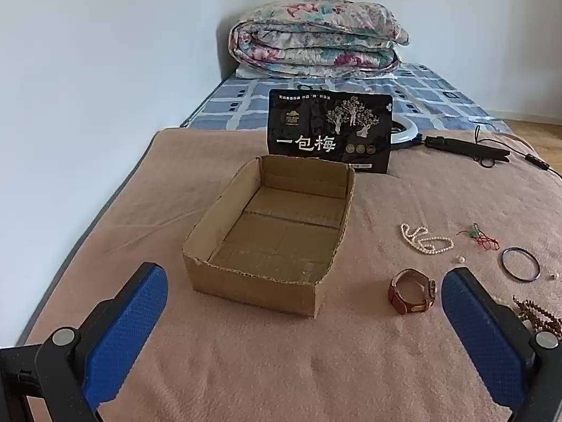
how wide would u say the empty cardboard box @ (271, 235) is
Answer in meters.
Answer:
0.190
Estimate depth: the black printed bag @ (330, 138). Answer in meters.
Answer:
0.625
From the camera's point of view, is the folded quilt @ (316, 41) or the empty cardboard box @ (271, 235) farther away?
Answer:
folded quilt
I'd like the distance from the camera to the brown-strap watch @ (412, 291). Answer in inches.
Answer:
14.8
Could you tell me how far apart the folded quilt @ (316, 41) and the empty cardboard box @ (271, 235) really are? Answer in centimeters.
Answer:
103.1
